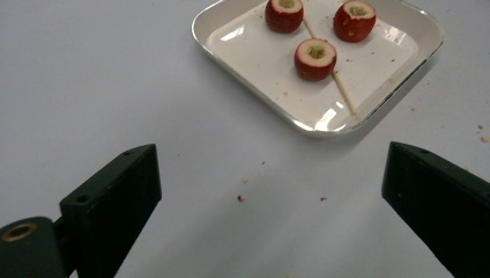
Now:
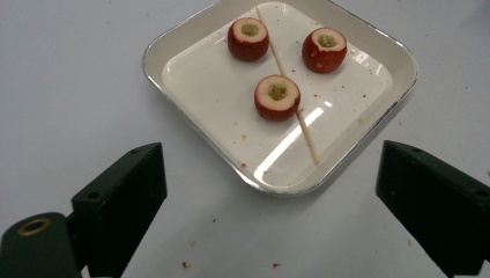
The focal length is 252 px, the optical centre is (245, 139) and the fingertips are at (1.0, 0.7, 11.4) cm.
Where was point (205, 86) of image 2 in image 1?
[246, 53]
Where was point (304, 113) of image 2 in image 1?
[339, 75]
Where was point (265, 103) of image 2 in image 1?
[306, 61]
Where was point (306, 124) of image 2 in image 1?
[342, 83]
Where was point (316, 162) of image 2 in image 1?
[352, 114]
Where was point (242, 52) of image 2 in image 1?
[279, 23]
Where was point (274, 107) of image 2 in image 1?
[314, 64]
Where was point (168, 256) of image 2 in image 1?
[224, 192]
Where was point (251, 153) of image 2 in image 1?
[293, 107]
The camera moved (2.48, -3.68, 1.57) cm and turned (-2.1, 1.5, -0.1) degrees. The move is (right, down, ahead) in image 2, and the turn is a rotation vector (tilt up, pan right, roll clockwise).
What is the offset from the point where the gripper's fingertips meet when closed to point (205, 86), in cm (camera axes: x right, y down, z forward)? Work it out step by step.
Same point in image 1: (246, 53)
Lens distortion: small
Without the rotation = (246, 53) rotated by (2.1, -1.5, 0.1) degrees = (240, 43)
Disparity in y = 43 - 86 = -43 px
Pixels from centre = 43 - 139 = -96 px
Depth = (focal length * move down - pixels from centre * move ahead) / disparity = (252 * (-3.68) - (-96) * 1.57) / (-43) = (-927.36 - (-150.72)) / (-43) = -776.64 / (-43) = 18.1 cm
Right of the camera = (x - centre x) * depth / focal length = (205 - 245) * 18.1 / 252 = -2.9 cm
Down from the camera = (y - centre y) * depth / focal length = (86 - 139) * 18.1 / 252 = -3.8 cm
From the fingertips = (right, down, depth) - fingertips = (-2.9, -3.8, 18.1) - (1.0, 0.7, 11.4) = (-3.9, -4.5, 6.7) cm
Between the fingers? no
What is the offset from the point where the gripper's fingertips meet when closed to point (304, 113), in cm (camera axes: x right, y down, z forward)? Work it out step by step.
Same point in image 1: (339, 75)
Lens distortion: small
Without the rotation = (339, 75) rotated by (2.1, -1.5, 0.1) degrees = (333, 66)
Disparity in y = 66 - 113 = -47 px
Pixels from centre = 66 - 139 = -73 px
Depth = (focal length * move down - pixels from centre * move ahead) / disparity = (252 * (-3.68) - (-73) * 1.57) / (-47) = (-927.36 - (-114.61)) / (-47) = -812.75 / (-47) = 17.3 cm
Right of the camera = (x - centre x) * depth / focal length = (304 - 245) * 17.3 / 252 = 4.1 cm
Down from the camera = (y - centre y) * depth / focal length = (113 - 139) * 17.3 / 252 = -1.8 cm
From the fingertips = (right, down, depth) - fingertips = (4.1, -1.8, 17.3) - (1.0, 0.7, 11.4) = (3.1, -2.5, 5.9) cm
Between the fingers? no
